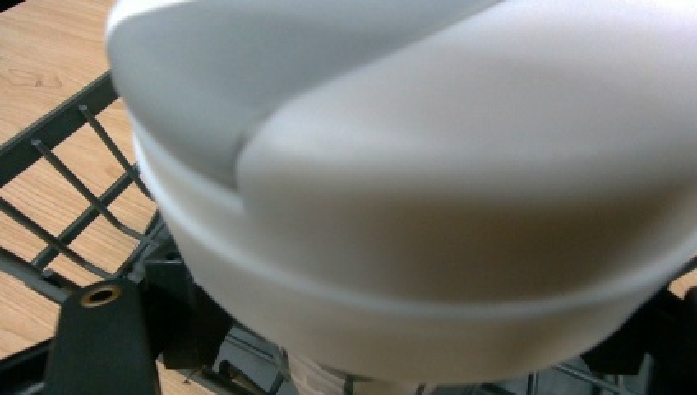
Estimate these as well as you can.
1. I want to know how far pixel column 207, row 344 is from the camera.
Its depth is about 0.077m.
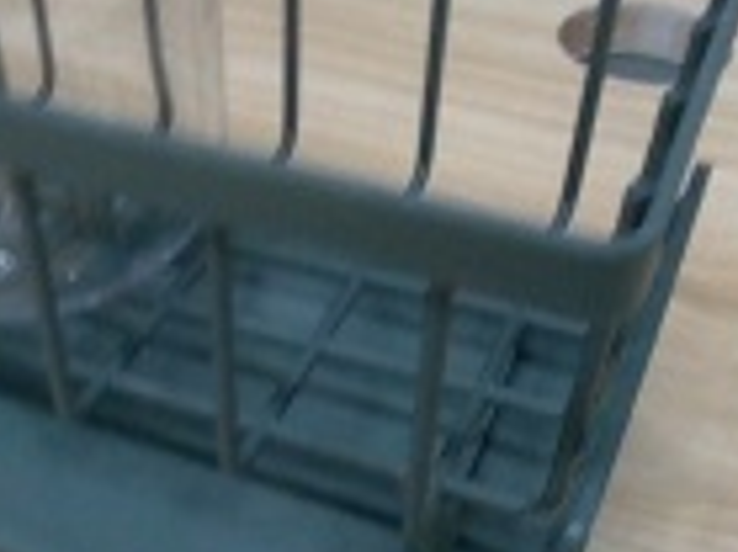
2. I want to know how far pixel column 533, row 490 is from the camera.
Its depth is about 0.191m.
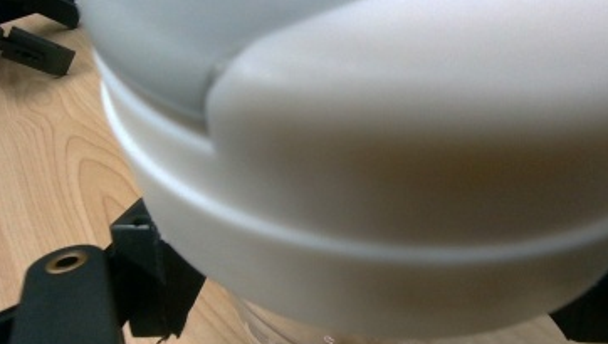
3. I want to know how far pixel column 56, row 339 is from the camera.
Its depth is about 0.052m.
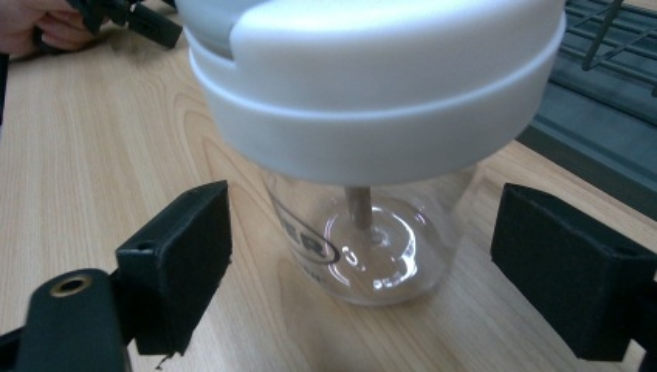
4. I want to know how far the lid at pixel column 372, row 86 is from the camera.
Its depth is about 0.053m.
